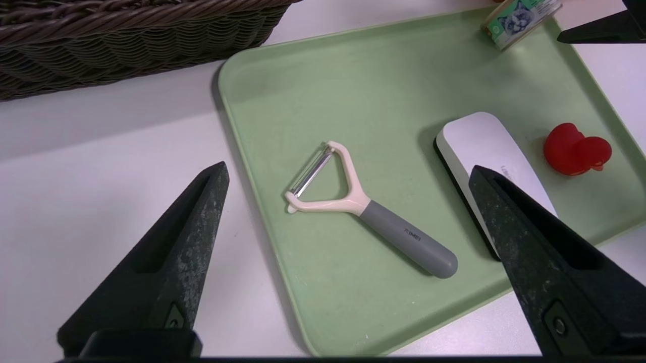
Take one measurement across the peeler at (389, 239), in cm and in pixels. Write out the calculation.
Physical size ≈ 13.4 cm
Edges: (305, 170), (436, 277)
Size in pixels = √((436 − 305)² + (277 − 170)²) = 169 px
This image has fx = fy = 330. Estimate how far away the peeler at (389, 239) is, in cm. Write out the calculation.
Depth = focal length × physical size ÷ size in pixels = 330 × 13.4 ÷ 169 = 26.2 cm
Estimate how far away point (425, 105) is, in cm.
31.2
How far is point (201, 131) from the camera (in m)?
0.27
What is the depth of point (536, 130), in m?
0.33
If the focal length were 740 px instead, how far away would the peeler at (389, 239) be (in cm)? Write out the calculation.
Depth = focal length × physical size ÷ size in pixels = 740 × 13.4 ÷ 169 = 58.7 cm
